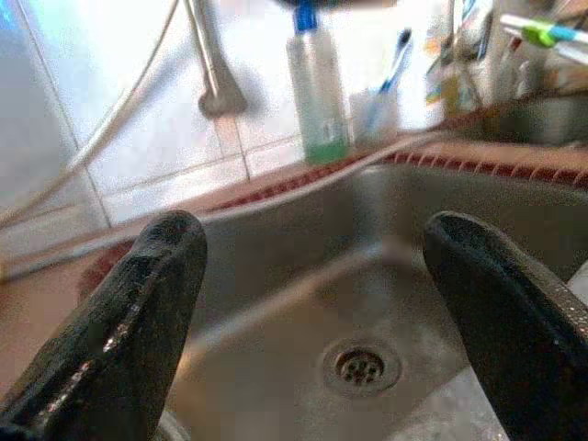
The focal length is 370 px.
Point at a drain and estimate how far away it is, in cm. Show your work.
Pixel: (360, 367)
Endpoints: (324, 372), (399, 363)
Apparent size = sqrt((399 - 324)**2 + (372 - 363)**2) = 76 px
True size ~ 7.9 cm
Depth = focal length * true size / apparent size = 370 * 7.9 / 76 = 38.5 cm
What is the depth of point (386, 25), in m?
0.544
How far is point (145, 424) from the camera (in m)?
0.068
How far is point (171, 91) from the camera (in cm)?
43.7
